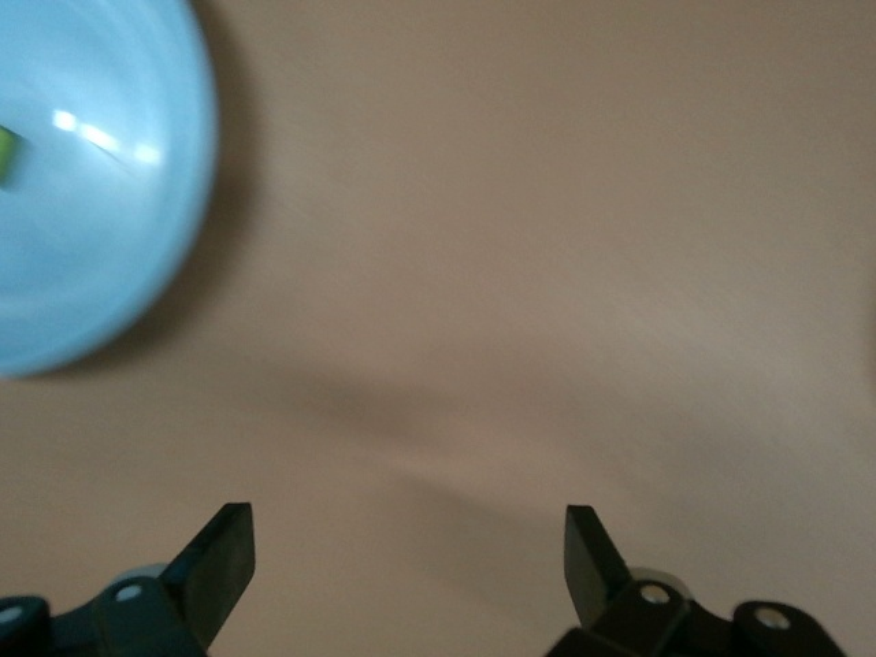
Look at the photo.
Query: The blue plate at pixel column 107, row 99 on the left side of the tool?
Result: yes
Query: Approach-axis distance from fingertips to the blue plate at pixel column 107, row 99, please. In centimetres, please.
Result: 6.3 centimetres
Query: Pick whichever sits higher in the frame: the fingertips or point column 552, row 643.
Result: the fingertips
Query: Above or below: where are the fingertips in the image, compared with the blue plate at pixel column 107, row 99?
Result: below
